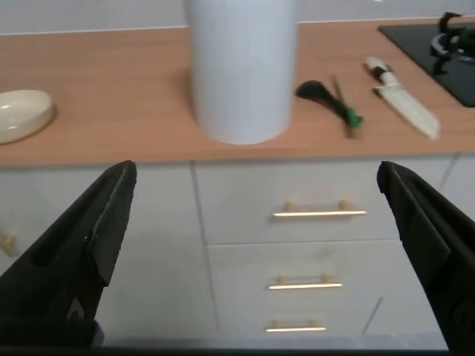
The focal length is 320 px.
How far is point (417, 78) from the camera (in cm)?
57.4
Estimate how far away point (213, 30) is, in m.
0.35
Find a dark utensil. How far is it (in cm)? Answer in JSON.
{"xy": [331, 97], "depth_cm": 49.3}
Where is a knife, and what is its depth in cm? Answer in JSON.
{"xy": [402, 96], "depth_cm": 50.5}
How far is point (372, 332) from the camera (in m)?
0.87
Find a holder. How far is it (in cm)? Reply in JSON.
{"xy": [241, 64], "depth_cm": 36.8}
